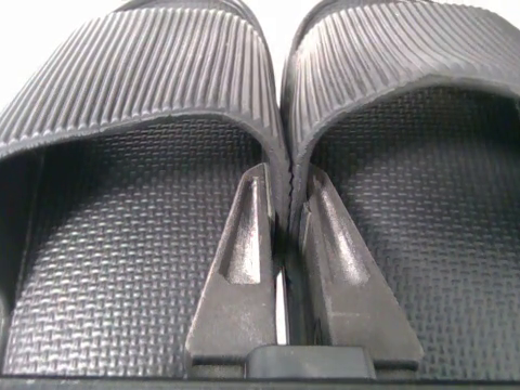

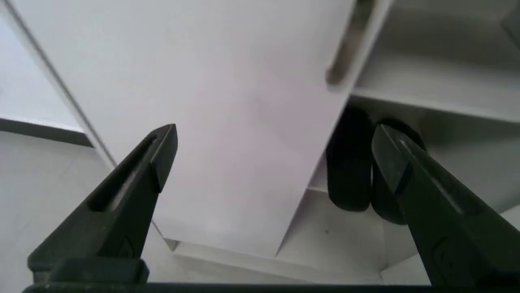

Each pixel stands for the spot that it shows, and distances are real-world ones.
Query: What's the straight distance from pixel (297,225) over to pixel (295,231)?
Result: 0.014 meters.
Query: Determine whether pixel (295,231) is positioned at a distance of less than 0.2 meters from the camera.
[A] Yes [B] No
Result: [B]
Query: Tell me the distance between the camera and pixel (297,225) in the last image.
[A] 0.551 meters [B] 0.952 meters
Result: [A]
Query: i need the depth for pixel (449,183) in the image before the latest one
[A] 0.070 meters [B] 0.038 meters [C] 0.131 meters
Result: [C]
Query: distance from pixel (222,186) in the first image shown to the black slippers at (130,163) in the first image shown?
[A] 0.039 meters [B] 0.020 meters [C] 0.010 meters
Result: [A]
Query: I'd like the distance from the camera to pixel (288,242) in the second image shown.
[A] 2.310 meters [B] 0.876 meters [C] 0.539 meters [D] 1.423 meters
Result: [C]
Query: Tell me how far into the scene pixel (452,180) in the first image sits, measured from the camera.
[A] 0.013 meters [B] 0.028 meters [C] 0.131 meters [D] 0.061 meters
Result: [C]
